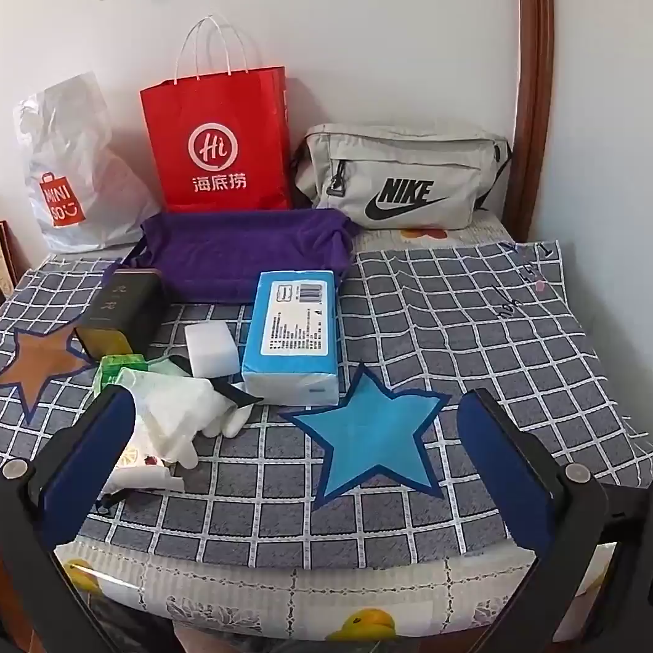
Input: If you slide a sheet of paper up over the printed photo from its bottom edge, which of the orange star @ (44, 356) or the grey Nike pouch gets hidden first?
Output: the orange star
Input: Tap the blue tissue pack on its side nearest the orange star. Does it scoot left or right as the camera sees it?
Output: right
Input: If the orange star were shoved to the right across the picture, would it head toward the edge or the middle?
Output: the middle
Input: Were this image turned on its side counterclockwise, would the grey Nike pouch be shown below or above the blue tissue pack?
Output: above
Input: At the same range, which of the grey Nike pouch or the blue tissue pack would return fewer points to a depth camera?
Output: the blue tissue pack
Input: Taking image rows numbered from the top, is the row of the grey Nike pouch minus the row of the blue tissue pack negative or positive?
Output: negative
